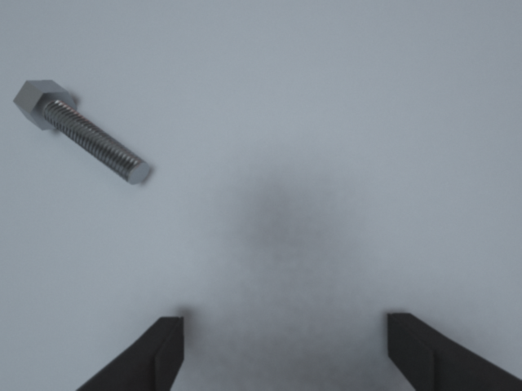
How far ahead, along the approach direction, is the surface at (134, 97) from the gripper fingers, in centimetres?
2.6 centimetres.
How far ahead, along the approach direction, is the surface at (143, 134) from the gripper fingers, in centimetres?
2.4 centimetres.
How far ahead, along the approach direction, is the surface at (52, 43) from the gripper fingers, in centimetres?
3.4 centimetres.
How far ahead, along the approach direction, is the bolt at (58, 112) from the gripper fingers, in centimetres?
1.5 centimetres.
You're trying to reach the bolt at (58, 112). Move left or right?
Left.
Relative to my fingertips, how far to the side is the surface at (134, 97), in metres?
Left: 0.069 metres.
